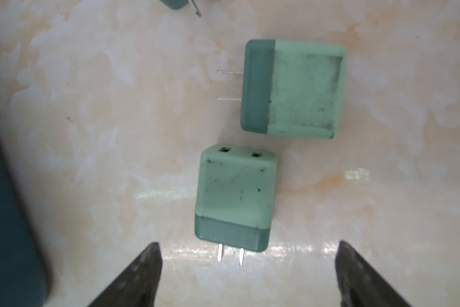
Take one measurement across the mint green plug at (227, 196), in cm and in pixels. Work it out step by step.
Physical span ≈ 4.0 cm
Edges: (196, 193), (273, 201)
Span in pixels = √((273 − 196)² + (201 − 193)²) = 77 px
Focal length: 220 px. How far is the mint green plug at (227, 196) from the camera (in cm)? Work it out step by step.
Distance = focal length × physical span / span in pixels = 220 × 4.0 / 77 = 11.4 cm
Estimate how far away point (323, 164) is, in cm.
12.7
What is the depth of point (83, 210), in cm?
16.3
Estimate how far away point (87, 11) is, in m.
0.143
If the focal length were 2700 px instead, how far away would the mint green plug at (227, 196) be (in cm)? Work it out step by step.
Distance = focal length × physical span / span in pixels = 2700 × 4.0 / 77 = 140.3 cm
